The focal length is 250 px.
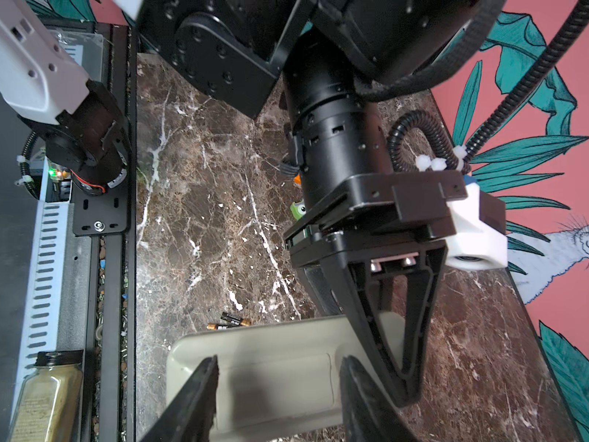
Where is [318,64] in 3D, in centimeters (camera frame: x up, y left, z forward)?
(8.4, -1.3, 14.6)

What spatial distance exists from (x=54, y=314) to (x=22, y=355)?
5.0 centimetres

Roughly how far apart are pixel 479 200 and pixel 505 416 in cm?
48.6

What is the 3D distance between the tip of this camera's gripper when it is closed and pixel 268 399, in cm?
2.0

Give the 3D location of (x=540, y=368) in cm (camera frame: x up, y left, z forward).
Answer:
(-26.2, -46.6, 49.3)

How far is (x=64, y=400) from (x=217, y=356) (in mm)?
305

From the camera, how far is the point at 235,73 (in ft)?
0.43

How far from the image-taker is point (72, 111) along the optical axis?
0.801 feet

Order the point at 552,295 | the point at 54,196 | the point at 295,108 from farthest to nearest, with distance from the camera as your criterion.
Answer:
1. the point at 552,295
2. the point at 54,196
3. the point at 295,108

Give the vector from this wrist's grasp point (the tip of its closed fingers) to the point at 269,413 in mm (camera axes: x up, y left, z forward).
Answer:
(-22, 3, 9)

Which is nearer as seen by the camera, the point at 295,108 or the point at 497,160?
the point at 295,108

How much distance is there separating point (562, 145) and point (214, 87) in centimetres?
65.8

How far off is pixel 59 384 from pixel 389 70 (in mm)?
400

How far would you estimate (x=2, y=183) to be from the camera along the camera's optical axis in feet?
1.09

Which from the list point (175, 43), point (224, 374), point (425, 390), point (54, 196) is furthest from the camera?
point (425, 390)

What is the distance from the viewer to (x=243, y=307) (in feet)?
1.22

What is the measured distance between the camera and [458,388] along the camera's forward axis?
430 millimetres

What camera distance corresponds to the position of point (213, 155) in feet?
1.47

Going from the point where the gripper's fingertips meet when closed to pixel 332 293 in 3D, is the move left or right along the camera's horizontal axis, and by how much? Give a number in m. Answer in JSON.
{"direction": "right", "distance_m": 0.029}

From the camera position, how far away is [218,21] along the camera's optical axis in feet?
0.38

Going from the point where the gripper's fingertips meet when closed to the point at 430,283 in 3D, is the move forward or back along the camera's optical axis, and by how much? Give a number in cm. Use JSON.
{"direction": "forward", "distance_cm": 4.6}

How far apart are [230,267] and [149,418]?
0.20m

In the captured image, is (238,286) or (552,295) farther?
(552,295)

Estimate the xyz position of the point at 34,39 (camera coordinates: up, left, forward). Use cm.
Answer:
(14.8, 22.7, 20.5)

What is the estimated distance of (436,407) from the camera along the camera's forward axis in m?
0.41

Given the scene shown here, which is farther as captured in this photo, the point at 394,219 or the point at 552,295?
the point at 552,295

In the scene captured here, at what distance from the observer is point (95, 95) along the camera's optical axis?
26.6cm
